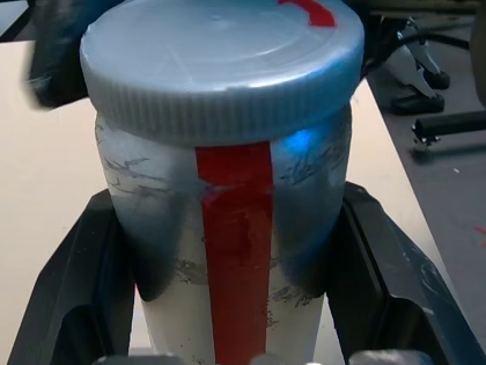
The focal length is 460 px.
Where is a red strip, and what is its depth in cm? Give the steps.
Location: (237, 233)
Endpoints: (207, 263), (269, 258)
Size in pixels = √((269 - 207)² + (263 - 258)²) = 62 px
Real size ≈ 1.2 cm
Depth = focal length × real size / size in pixels = 460 × 1.2 / 62 = 8.9 cm
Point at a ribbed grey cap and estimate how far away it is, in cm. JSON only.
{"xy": [220, 57], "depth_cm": 7.7}
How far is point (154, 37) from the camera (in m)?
0.09
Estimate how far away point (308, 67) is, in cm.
7.3
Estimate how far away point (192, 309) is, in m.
0.10
